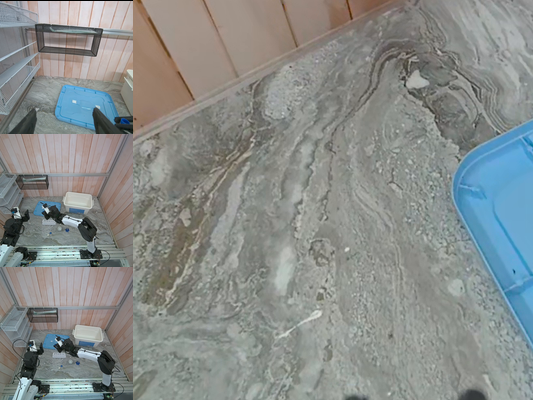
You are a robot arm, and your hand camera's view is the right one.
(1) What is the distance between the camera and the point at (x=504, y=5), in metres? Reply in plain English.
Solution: Along the camera's viewing axis, the point at (x=504, y=5) is 0.465 m out.
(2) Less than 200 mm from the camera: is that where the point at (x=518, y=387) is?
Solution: No.
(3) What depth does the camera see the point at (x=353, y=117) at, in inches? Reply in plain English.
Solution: Relative to the camera, the point at (x=353, y=117) sits at a depth of 17.2 in.
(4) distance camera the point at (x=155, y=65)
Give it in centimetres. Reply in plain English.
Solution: The camera sees the point at (x=155, y=65) at a depth of 53.9 cm.
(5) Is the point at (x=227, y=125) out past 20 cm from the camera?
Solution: Yes.
